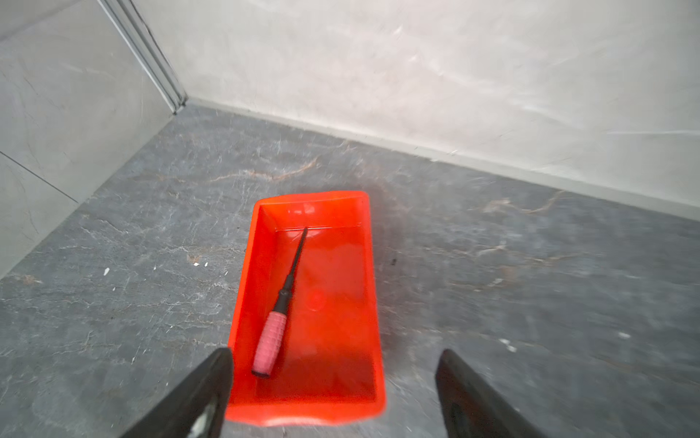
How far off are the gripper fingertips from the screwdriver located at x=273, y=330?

17.6 cm

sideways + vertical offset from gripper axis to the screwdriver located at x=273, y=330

left by 6.2 cm, then down by 12.0 cm

